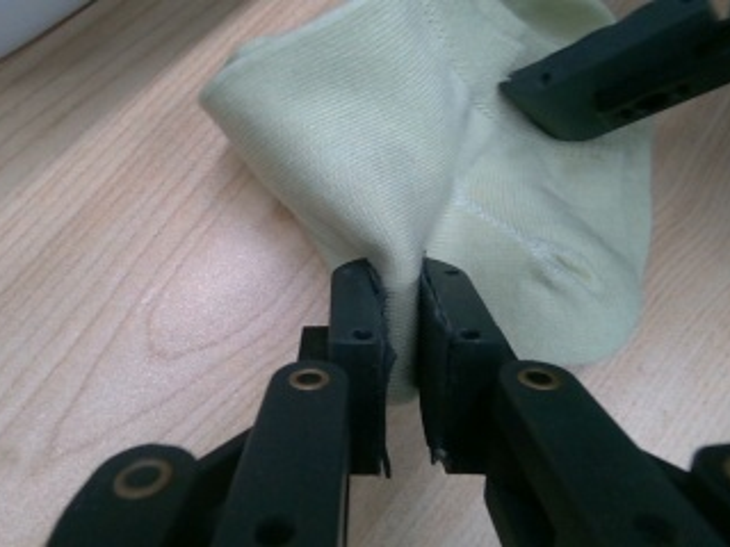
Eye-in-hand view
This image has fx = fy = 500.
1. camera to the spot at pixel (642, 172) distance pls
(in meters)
0.136 meters
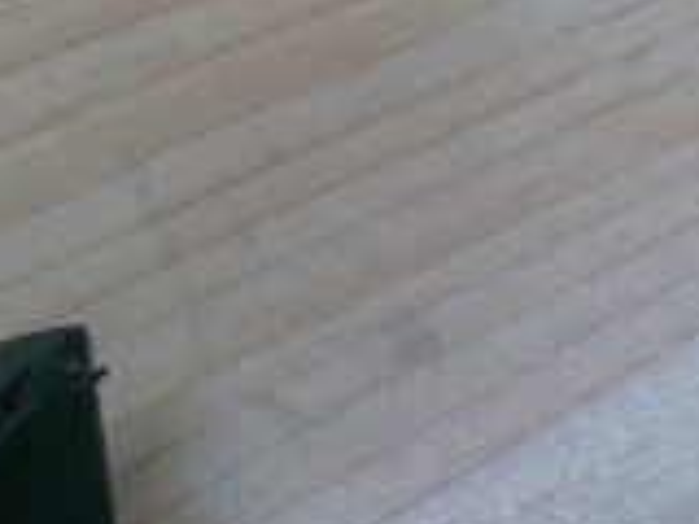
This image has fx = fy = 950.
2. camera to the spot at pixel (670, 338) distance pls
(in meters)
0.101 meters
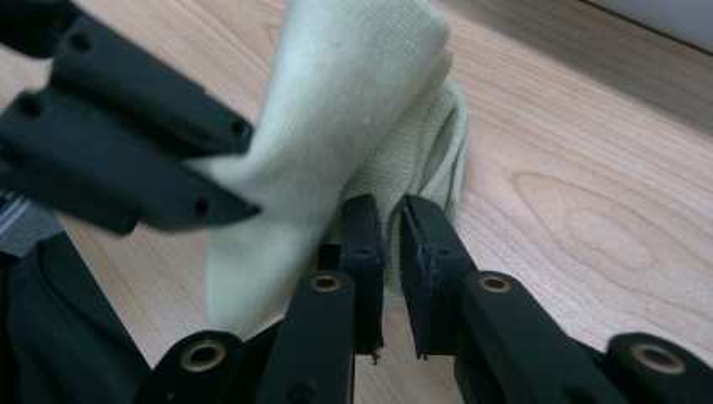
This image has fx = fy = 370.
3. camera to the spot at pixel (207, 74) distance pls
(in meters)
0.169 meters
